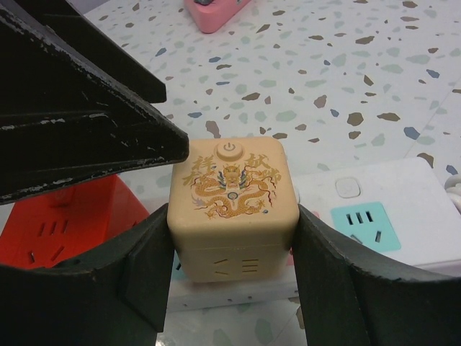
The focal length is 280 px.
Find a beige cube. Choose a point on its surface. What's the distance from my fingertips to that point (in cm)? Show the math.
Where the fingertips would meet: pixel (233, 211), depth ≈ 14.9 cm
Beige cube: pixel (234, 212), depth ≈ 11.6 cm
Ahead = object depth - fingertip depth = 11.6 - 14.9 = -3.3 cm
Right of the fingertips ≈ 0.1 cm
Down from the fingertips ≈ -0.4 cm
Straight-line distance = √(ahead² + right² + down²) = √((-3.3)² + 0.1² + (-0.4)²) = 3.3 cm
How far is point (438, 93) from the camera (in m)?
0.274
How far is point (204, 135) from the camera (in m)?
0.289
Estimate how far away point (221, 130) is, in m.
0.289
